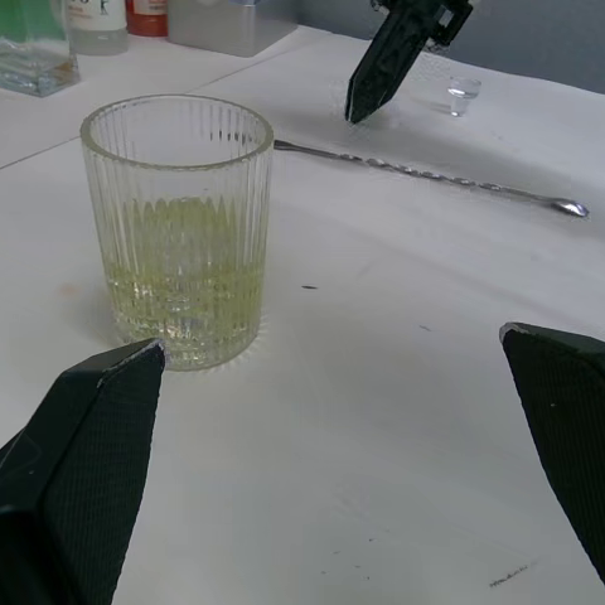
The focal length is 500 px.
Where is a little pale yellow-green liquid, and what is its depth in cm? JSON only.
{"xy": [183, 259], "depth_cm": 18.6}
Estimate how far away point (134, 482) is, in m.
0.08
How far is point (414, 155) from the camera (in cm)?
39.7
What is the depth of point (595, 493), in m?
0.07
